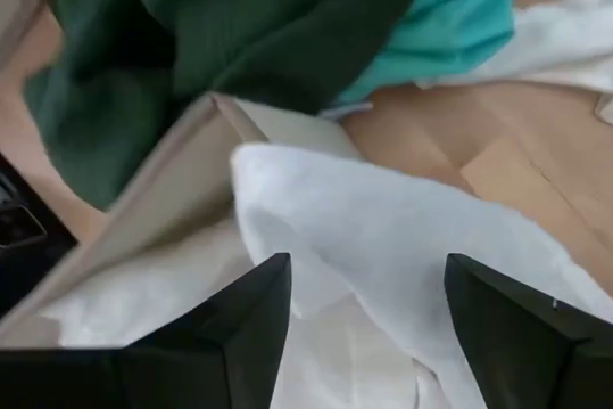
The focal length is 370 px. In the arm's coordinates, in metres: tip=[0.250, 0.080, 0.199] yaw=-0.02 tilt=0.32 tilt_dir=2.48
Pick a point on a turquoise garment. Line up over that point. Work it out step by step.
Turquoise garment: at (453, 32)
Spot straight below the gripper: (376, 259)
Error right in the image ≈ 0.024 m
Error up in the image ≈ 0.103 m
Image right, in the arm's axes = (cos(yaw), sin(yaw)) = (cos(-0.02), sin(-0.02)) = (1.000, -0.020)
Image up, in the arm's axes = (-sin(yaw), cos(yaw)) = (0.020, 1.000)
Move = error right × image right + error up × image up = 0.024 × (1.000, -0.020) + 0.103 × (0.020, 1.000) = (0.026, 0.103) m
Target = tip + move = (0.250, 0.080) + (0.026, 0.103) = (0.276, 0.183) m
Length of the move = √(0.026² + 0.103²) = 0.106 m
Lined up before the move (within 0.02 m)? 0.106 ≥ 0.02, so no
